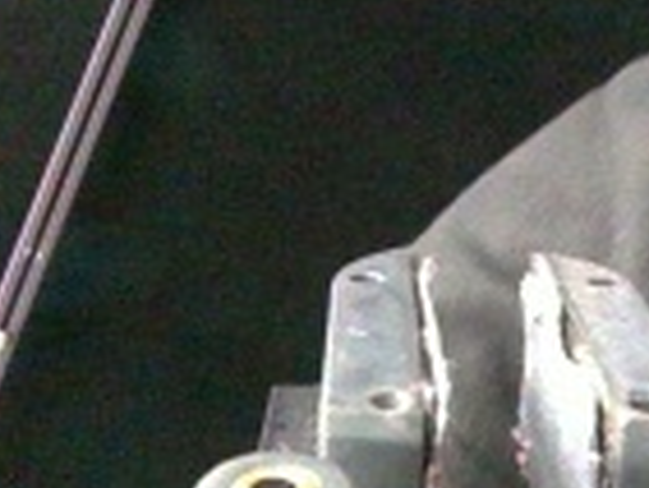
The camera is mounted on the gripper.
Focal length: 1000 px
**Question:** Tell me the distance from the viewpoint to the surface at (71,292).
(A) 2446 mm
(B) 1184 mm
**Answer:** B

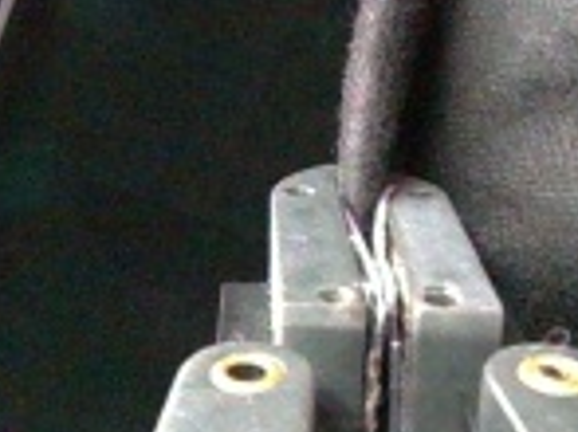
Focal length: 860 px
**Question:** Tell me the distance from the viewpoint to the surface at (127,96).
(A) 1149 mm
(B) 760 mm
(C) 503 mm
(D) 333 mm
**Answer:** A

